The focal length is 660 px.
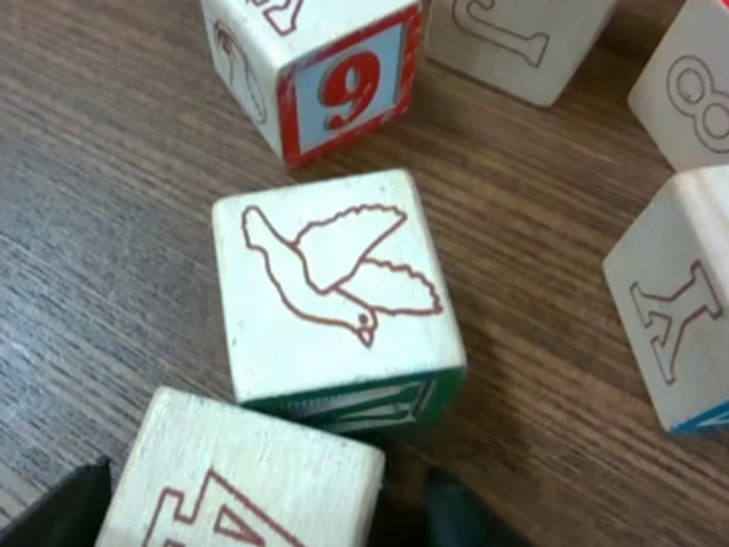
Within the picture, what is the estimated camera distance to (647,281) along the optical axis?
0.109 meters

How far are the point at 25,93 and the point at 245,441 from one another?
0.106 meters

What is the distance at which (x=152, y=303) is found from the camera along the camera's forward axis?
118 mm

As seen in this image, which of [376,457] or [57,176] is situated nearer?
[376,457]

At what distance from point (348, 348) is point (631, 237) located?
0.180ft

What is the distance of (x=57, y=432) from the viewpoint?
106 mm

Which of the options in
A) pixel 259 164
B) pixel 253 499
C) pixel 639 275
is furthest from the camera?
pixel 259 164

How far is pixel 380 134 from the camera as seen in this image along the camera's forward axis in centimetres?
13.7

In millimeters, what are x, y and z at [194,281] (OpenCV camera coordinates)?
(-32, 2, 120)

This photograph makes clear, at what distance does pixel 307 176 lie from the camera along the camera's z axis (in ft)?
0.431

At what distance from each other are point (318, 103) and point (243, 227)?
0.125 feet

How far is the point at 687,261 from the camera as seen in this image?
0.324 ft

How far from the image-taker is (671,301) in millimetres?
104

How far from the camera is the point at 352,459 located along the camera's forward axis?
0.257 feet

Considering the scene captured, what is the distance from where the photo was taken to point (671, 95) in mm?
129

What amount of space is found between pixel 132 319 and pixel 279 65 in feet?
0.172

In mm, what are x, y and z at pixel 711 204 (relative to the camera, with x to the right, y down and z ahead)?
(46, -9, 96)

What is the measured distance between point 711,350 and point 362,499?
0.053 meters

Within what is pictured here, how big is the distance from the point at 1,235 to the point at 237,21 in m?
0.063

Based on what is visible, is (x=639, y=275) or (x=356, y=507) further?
(x=639, y=275)

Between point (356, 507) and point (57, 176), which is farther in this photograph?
point (57, 176)

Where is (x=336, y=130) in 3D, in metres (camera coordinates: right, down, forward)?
(-0.006, -0.028, 0.129)

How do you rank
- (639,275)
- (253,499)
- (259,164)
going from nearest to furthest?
(253,499) < (639,275) < (259,164)
